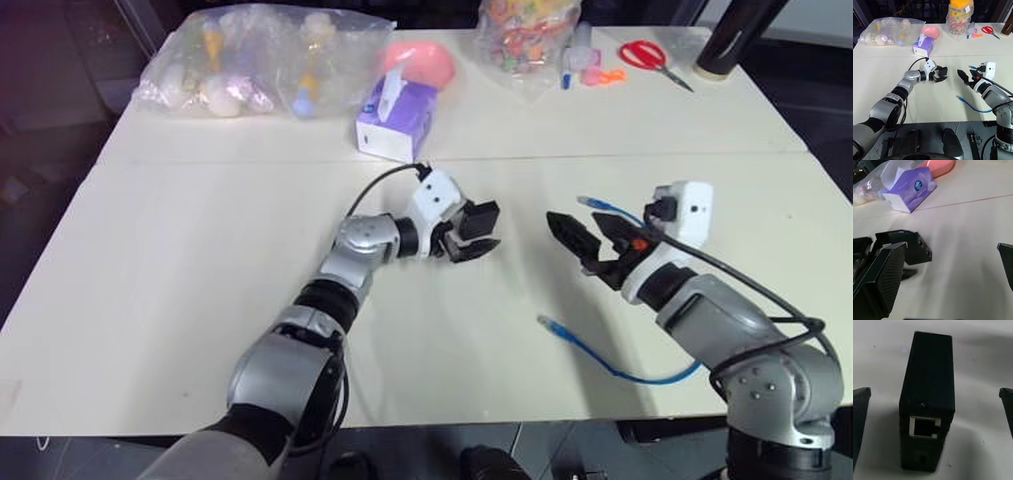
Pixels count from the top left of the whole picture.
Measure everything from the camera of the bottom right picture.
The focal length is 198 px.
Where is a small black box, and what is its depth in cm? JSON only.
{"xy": [927, 398], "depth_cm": 7.4}
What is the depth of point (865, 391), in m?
0.096
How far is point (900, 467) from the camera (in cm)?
9.8
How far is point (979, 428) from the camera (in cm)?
11.4
